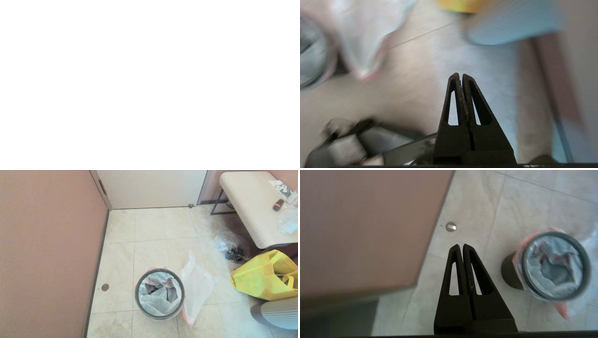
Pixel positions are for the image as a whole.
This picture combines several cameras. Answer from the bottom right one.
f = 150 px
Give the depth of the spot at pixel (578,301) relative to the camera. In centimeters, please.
62.6 cm
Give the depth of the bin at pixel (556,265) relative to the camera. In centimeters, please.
66.7 cm
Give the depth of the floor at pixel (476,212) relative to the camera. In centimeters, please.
90.8 cm
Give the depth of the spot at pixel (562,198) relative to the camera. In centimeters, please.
98.5 cm
